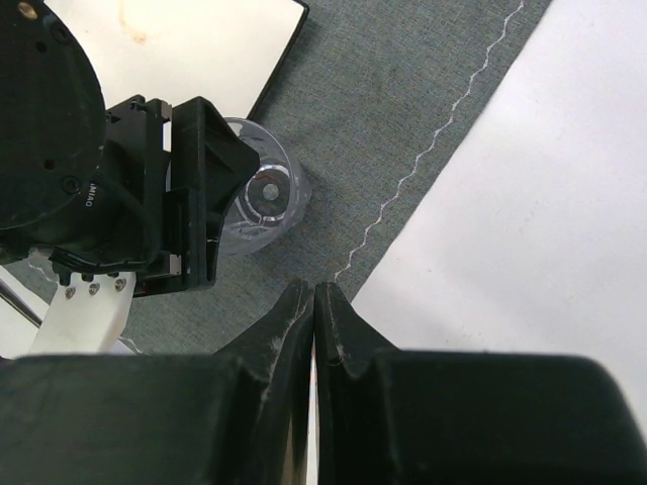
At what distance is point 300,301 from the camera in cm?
11.7

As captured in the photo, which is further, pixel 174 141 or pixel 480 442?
pixel 174 141

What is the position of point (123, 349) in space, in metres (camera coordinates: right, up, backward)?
(-0.180, -0.100, -0.360)

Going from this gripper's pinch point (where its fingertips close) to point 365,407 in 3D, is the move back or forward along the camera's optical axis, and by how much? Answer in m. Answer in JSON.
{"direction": "back", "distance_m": 0.112}

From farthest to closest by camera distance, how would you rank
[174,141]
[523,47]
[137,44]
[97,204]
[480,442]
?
[137,44] > [523,47] > [174,141] > [97,204] > [480,442]

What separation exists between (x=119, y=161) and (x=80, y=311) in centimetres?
7.4

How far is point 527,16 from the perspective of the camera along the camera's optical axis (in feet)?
0.918

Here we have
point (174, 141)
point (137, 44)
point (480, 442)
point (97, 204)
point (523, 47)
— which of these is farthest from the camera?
point (137, 44)

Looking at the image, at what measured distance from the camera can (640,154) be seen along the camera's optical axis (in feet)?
0.897

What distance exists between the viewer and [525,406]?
0.103ft

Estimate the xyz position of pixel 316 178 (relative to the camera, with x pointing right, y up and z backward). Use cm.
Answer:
(-0.3, 4.9, -31.9)

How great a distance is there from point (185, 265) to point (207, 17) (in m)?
0.236

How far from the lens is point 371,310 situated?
318 millimetres

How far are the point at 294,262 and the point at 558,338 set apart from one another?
209mm

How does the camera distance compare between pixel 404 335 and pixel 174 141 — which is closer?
pixel 174 141

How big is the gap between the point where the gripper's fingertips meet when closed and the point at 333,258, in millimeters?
171

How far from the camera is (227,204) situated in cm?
22.9

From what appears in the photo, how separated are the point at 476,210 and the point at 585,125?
3.71 inches

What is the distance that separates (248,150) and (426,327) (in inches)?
7.45

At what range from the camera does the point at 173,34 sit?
1.065ft

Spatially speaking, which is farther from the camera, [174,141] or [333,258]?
[333,258]

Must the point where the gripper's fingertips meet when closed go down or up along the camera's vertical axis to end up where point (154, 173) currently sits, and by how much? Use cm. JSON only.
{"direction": "up", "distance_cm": 4.9}

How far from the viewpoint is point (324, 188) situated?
31.8 cm

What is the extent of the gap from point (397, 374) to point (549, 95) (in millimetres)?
316

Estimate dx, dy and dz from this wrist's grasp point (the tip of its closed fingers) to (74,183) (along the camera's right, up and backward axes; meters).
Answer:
(-0.082, 0.038, 0.015)

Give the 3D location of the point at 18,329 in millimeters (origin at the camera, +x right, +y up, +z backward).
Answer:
(-295, -88, -383)

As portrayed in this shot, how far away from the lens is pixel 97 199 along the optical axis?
0.546ft
